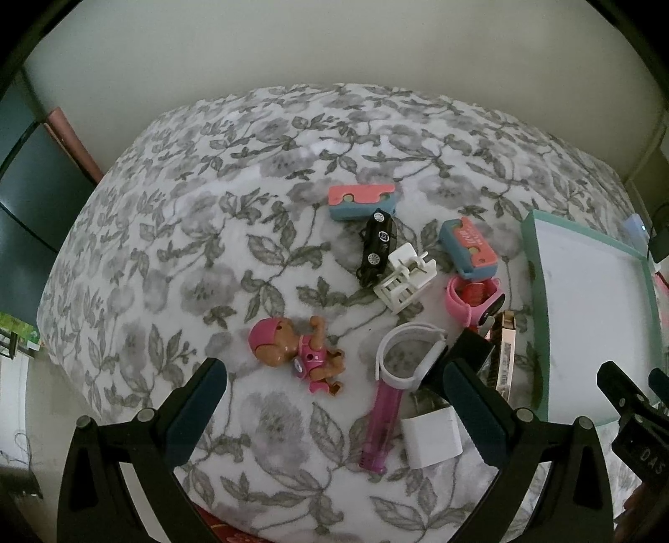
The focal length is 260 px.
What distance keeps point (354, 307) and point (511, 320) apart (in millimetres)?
141

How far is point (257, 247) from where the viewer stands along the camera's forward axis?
257mm

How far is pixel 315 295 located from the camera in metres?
0.230

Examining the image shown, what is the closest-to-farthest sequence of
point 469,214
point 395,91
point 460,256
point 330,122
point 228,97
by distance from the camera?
point 460,256, point 469,214, point 330,122, point 395,91, point 228,97

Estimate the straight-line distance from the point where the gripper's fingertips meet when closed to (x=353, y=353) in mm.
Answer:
79

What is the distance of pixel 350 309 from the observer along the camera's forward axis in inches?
8.70

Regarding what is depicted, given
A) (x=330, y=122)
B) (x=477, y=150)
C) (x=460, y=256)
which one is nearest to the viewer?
(x=460, y=256)

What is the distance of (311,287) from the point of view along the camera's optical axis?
23.3 centimetres

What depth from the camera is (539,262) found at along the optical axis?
0.616 ft

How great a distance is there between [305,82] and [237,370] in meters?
0.563

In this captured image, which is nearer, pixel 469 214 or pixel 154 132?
pixel 469 214

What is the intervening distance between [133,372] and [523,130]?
70.0 cm

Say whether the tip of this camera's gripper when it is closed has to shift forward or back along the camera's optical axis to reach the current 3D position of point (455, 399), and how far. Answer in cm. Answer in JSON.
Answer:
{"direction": "back", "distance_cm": 3.8}

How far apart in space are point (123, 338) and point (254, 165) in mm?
277

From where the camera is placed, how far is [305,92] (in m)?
0.398

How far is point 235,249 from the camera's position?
26.0 centimetres

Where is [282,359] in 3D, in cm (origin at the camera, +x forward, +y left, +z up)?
(18.1, 3.7, -5.3)

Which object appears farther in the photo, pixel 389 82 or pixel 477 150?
pixel 389 82

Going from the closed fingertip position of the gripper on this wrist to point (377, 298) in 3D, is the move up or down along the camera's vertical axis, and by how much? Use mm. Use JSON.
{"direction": "up", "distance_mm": 25}

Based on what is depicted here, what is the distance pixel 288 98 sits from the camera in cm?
39.3

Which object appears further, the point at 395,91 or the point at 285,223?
the point at 395,91

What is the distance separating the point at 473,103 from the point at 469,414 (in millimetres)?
522

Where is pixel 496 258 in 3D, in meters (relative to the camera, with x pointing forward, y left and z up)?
(0.184, -0.137, 0.024)

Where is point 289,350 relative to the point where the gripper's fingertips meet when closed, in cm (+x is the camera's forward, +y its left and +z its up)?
(5.5, 3.2, -1.2)

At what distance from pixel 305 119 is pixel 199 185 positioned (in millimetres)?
196

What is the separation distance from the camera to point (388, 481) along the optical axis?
0.521 ft

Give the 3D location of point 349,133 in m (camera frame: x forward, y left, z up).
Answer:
(0.318, -0.023, 0.219)
